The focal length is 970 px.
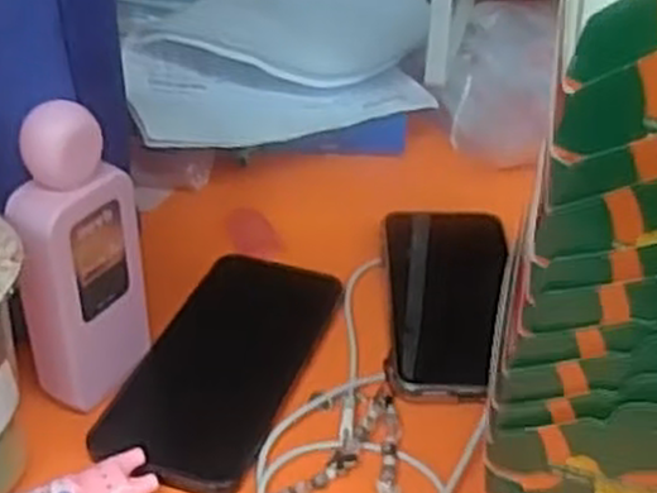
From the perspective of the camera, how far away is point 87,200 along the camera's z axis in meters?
0.428

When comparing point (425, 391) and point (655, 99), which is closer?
point (655, 99)

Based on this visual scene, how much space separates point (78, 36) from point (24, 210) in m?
0.082

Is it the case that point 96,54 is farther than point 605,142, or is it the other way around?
point 96,54

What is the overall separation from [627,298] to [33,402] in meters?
0.292

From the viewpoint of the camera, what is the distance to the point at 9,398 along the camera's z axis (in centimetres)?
41.4

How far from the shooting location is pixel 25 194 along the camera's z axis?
426mm

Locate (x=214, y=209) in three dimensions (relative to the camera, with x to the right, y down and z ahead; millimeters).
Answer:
(-73, -24, 622)

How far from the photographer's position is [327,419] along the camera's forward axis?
476 millimetres

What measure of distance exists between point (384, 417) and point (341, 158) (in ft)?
0.798

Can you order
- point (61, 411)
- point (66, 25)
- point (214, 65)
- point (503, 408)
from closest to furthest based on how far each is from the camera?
1. point (503, 408)
2. point (66, 25)
3. point (61, 411)
4. point (214, 65)

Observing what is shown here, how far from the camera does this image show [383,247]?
1.892 feet

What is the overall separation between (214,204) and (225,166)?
0.153ft

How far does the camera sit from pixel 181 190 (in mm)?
645

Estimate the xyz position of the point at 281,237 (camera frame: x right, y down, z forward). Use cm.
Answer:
(-2.9, -0.6, 59.5)

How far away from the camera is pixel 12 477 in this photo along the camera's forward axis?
452mm

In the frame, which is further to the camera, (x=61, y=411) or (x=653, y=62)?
(x=61, y=411)

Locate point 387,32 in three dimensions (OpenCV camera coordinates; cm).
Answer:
(4.3, -15.7, 71.5)

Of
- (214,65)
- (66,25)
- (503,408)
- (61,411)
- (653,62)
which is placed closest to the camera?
(653,62)

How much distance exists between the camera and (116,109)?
19.20 inches

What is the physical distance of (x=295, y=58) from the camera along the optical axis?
0.669 m

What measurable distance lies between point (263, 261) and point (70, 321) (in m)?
0.152

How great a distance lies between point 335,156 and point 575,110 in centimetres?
40.4
